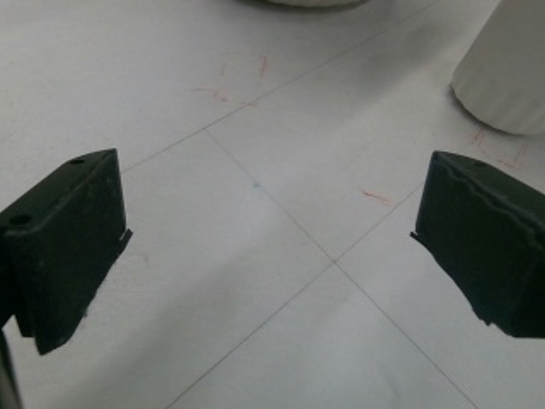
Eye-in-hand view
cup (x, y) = (533, 65)
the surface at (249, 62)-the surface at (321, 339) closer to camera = The surface at (321, 339).
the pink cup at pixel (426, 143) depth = Not in this picture.
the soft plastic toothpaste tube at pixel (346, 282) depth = No soft plastic toothpaste tube visible.
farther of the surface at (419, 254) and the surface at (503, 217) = The surface at (419, 254).
